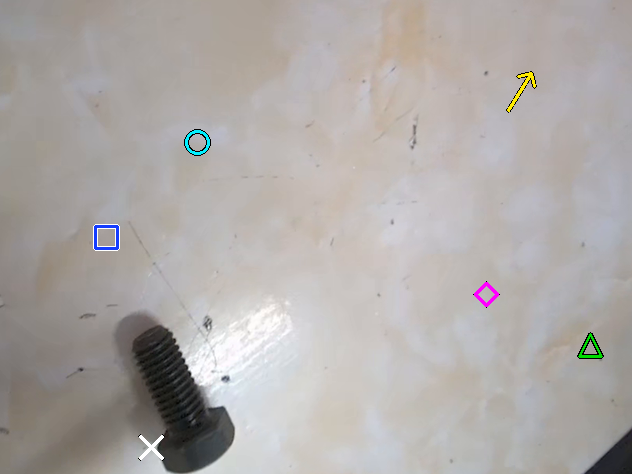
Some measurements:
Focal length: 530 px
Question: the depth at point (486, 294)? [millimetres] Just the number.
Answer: 192

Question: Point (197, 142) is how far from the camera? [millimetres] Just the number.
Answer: 137

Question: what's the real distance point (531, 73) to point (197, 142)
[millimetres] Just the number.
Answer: 116

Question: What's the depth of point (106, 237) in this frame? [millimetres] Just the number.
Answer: 124

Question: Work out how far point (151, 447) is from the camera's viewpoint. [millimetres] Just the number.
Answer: 132

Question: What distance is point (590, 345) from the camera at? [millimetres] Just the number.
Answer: 219

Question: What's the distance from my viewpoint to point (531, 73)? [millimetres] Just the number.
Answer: 198

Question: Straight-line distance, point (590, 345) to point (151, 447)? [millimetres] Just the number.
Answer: 161

